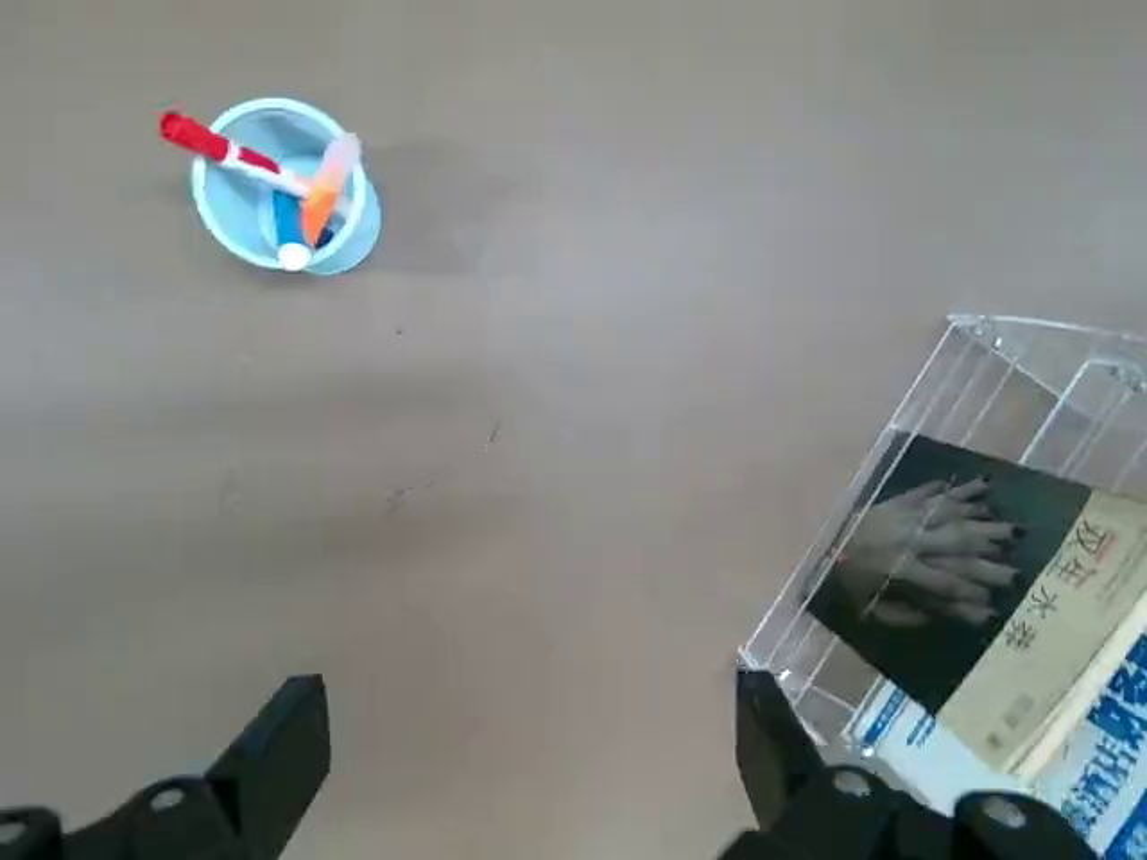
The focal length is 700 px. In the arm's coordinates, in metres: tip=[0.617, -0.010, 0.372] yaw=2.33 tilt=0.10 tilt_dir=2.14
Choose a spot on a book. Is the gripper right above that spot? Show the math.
Book: pixel (931, 545)
Where the gripper would land: (516, 442)
Error right in the image ≈ 0.280 m
Error up in the image ≈ -0.068 m
Image right, in the arm's axes = (cos(yaw), sin(yaw)) = (cos(2.33), sin(2.33)) = (-0.688, 0.725)
Image up, in the arm's axes = (-sin(yaw), cos(yaw)) = (-0.725, -0.688)
Move = error right × image right + error up × image up = 0.280 × (-0.688, 0.725) + (-0.068) × (-0.725, -0.688) = (-0.143, 0.250) m
Goal = tip + move = (0.617, -0.010) + (-0.143, 0.250) = (0.474, 0.240) m
Length of the move = √((-0.143)² + 0.250²) = 0.288 m
Lined up (within 0.02 m)? 0.288 ≥ 0.02, so no
